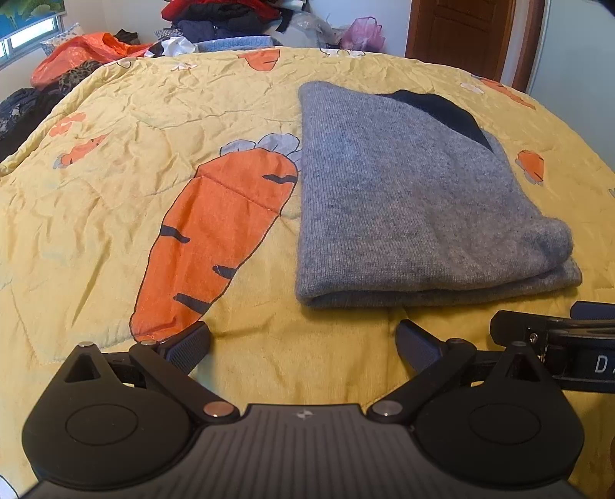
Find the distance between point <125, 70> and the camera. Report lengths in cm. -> About 48.3 centimeters
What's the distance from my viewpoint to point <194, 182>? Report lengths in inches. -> About 9.3 inches
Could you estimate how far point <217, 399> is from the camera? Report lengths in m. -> About 0.065 meters
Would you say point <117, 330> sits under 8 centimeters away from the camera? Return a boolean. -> False
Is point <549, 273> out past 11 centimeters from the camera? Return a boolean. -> True
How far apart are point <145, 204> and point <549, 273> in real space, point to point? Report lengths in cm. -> About 32.8 centimeters
